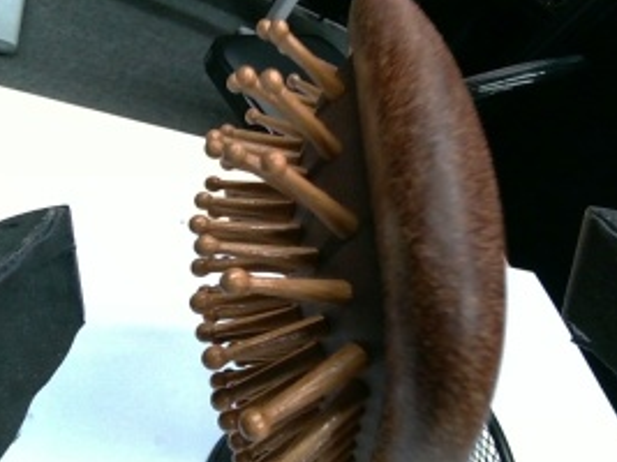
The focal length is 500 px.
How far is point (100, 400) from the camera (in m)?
0.216
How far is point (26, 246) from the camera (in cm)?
7.5
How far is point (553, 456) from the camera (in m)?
0.367
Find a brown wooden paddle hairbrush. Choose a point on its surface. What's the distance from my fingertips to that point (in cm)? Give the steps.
Where the fingertips would meet: at (336, 233), depth ≈ 11.2 cm
Brown wooden paddle hairbrush: at (350, 310), depth ≈ 5.9 cm
Forward = object depth - fingertip depth = 5.9 - 11.2 = -5.3 cm
Right of the fingertips ≈ -0.3 cm
Down from the fingertips ≈ 0.8 cm
Straight-line distance = √(forward² + right² + down²) = √((-5.3)² + (-0.3)² + 0.8²) = 5.4 cm
